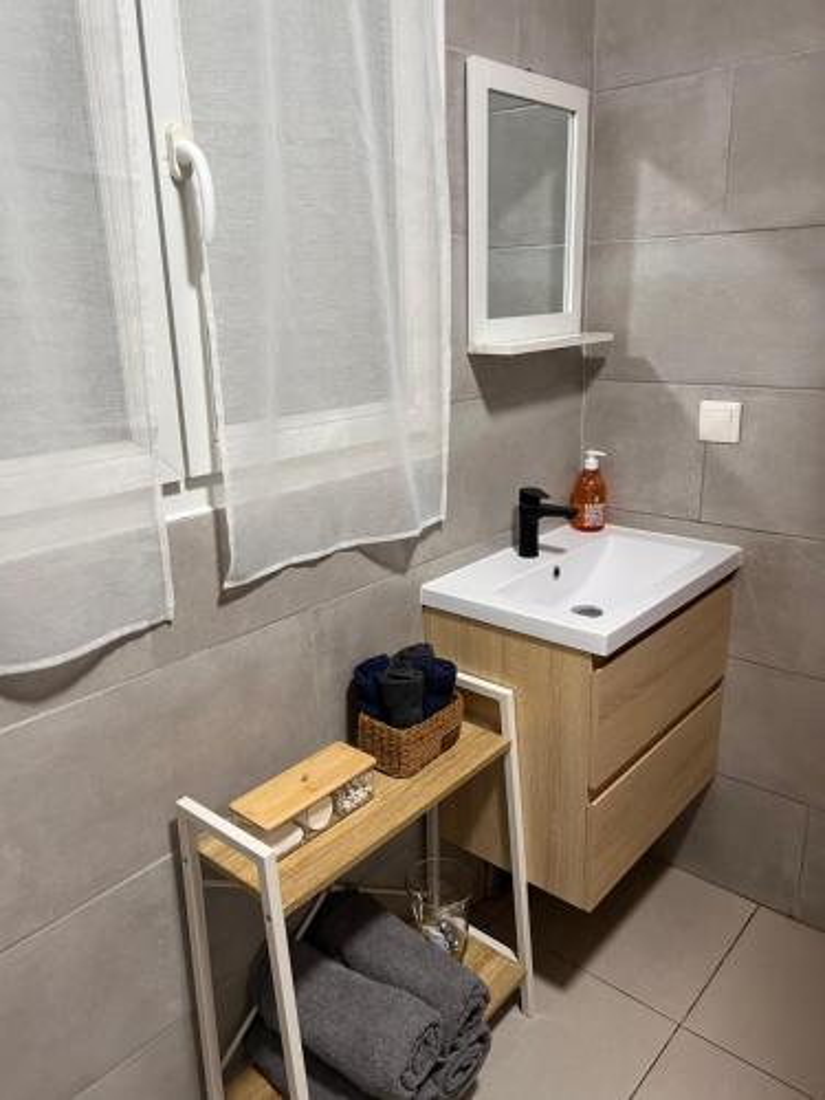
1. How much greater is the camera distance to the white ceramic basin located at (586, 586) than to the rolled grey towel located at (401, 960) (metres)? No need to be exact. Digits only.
0.4
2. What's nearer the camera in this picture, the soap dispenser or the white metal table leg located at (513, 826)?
white metal table leg
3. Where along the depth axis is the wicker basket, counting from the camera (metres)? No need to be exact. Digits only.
2.0
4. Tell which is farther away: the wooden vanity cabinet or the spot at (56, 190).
wooden vanity cabinet
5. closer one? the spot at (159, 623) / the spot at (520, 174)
spot at (159, 623)
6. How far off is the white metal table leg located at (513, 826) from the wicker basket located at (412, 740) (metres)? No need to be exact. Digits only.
0.3
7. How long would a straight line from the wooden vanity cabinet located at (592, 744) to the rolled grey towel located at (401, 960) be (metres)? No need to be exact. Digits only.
0.5
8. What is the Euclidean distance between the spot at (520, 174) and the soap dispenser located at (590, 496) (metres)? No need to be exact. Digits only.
0.7
